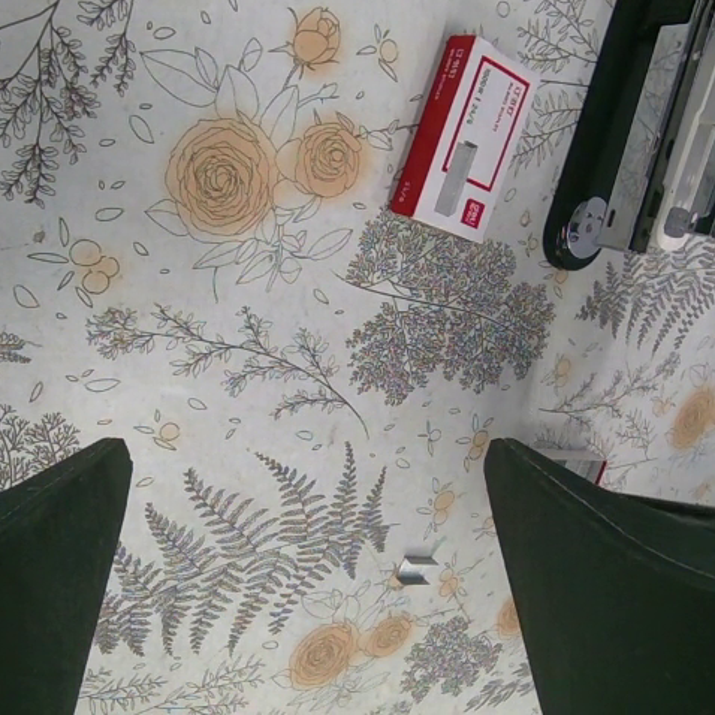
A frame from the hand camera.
Give me a length estimate for the small red-and-white cardboard box @ x=477, y=97. Measure in mm.

about 67 millimeters

Depth estimate for the small red-and-white cardboard box @ x=477, y=97, please. Measure in mm.

about 236 millimeters

